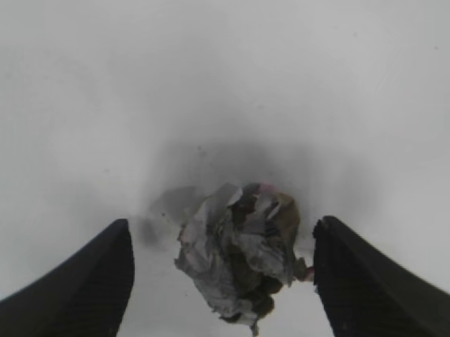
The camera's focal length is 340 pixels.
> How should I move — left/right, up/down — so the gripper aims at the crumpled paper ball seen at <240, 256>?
right 0.006 m; down 0.007 m
